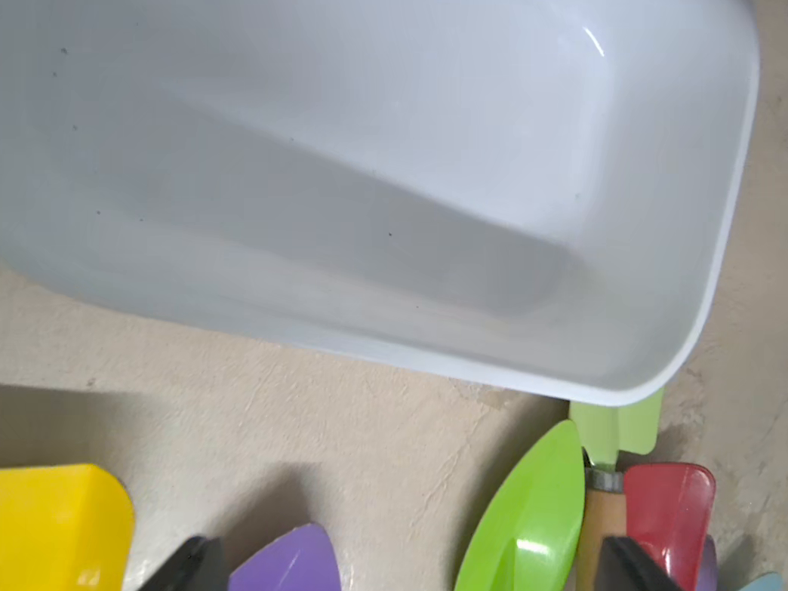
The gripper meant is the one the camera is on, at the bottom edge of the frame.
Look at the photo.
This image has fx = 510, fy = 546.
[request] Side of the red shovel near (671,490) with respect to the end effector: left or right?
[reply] Right
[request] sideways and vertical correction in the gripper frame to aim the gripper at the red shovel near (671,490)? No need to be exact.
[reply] Right 14 cm; down 14 cm
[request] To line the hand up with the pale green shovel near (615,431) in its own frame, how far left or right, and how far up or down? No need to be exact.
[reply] Right 11 cm; down 11 cm
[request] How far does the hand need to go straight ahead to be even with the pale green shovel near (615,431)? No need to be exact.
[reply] 14 cm
